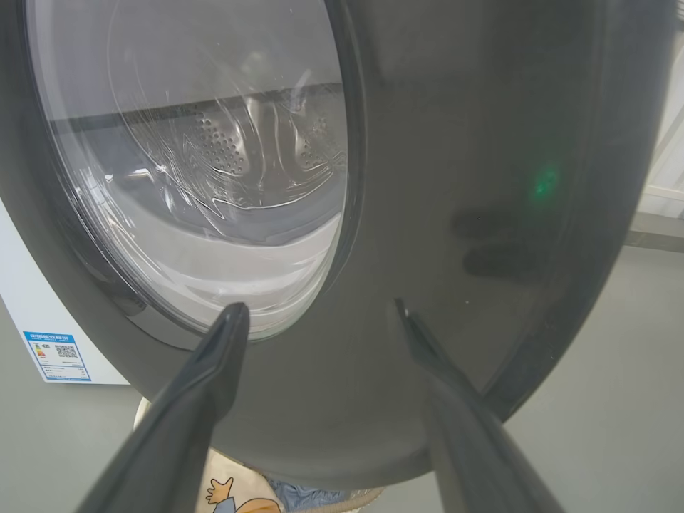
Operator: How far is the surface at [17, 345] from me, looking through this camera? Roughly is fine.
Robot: around 56cm
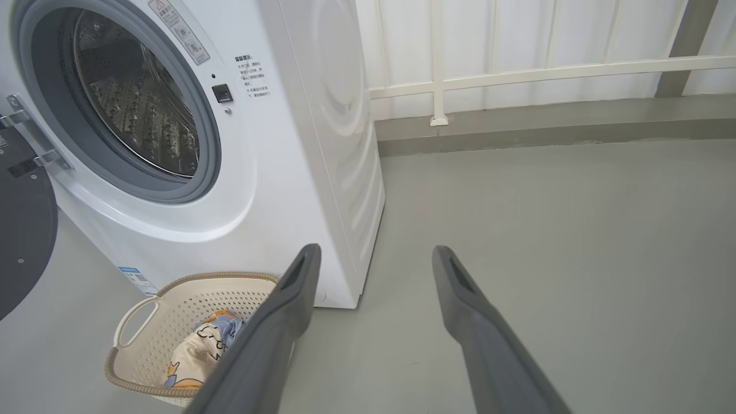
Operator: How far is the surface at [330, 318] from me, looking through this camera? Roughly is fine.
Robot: around 59cm
